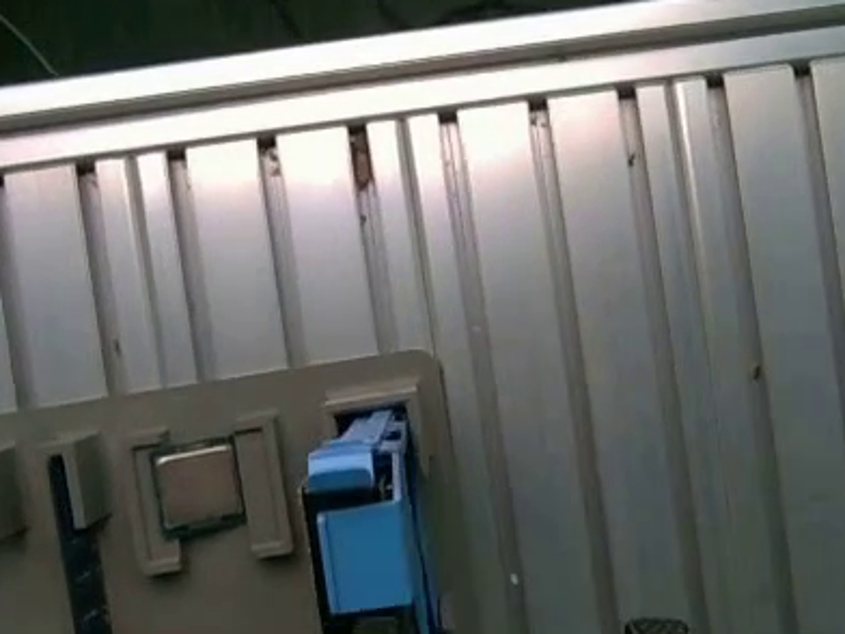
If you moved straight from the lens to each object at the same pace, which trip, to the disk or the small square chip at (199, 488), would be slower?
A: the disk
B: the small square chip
B
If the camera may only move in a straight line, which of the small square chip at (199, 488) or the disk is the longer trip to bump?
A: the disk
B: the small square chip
B
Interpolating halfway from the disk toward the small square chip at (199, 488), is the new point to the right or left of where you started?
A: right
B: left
B
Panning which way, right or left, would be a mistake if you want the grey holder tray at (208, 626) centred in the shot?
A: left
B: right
B
